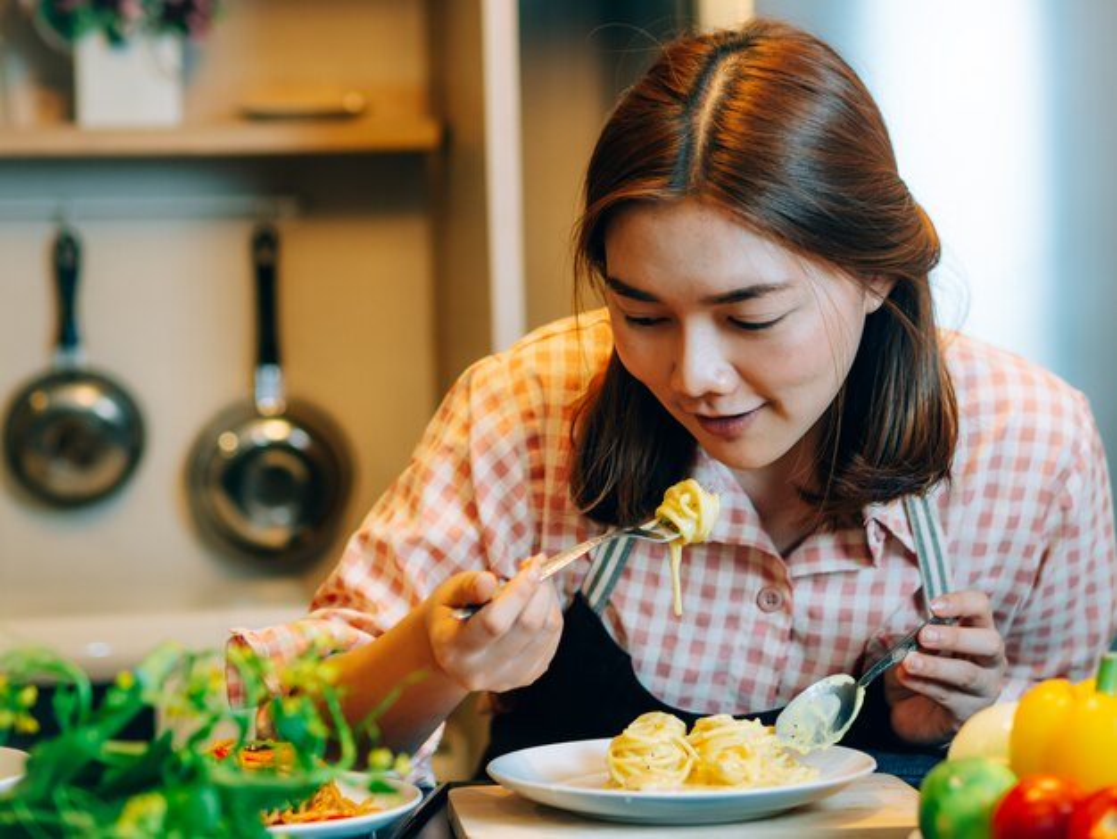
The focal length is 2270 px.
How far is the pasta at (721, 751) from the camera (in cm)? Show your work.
Opposite edges: (607, 770), (811, 770)
Real size ≈ 13.5 cm
Apparent size = 811 - 607 = 204 px
Distance from the camera = focal length · real size / apparent size = 2270 · 13.5 / 204 = 150.2 cm
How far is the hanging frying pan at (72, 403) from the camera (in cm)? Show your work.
Opposite edges: (79, 240), (12, 480)
Real size ≈ 31.8 cm
Apparent size = √((79 - 12)² + (480 - 240)²) = 249 px
Distance from the camera = focal length · real size / apparent size = 2270 · 31.8 / 249 = 289.9 cm
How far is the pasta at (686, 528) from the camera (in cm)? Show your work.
Opposite edges: (717, 496), (673, 614)
Real size ≈ 9.9 cm
Apparent size = √((717 - 673)² + (614 - 496)²) = 126 px
Distance from the camera = focal length · real size / apparent size = 2270 · 9.9 / 126 = 178.4 cm
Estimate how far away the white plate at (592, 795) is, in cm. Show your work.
Opposite edges: (486, 768), (863, 778)
Real size ≈ 23.9 cm
Apparent size = √((863 - 486)² + (778 - 768)²) = 377 px
Distance from the camera = focal length · real size / apparent size = 2270 · 23.9 / 377 = 143.9 cm
